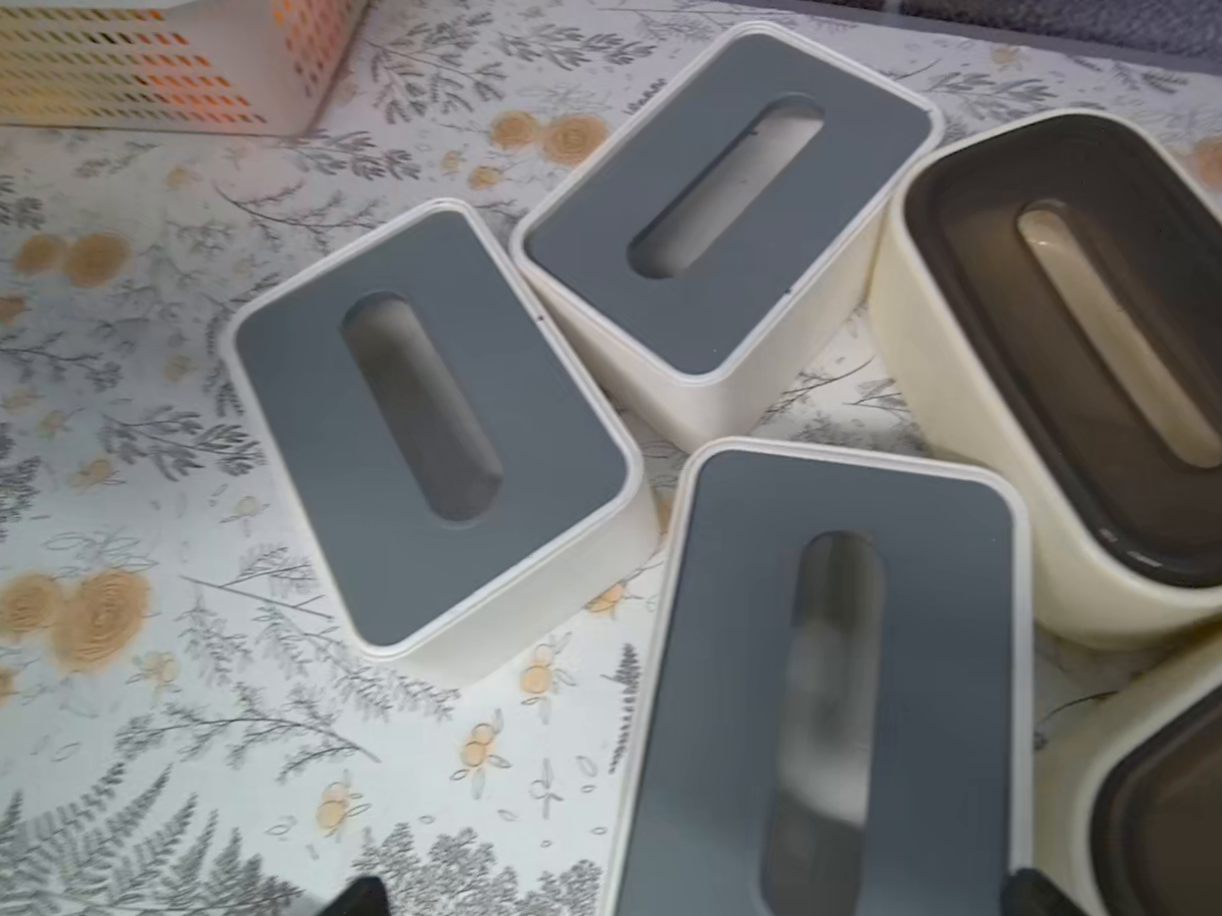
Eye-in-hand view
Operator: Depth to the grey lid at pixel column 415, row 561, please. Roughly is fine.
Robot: 25 cm
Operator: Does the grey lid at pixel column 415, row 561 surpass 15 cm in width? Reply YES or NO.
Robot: NO
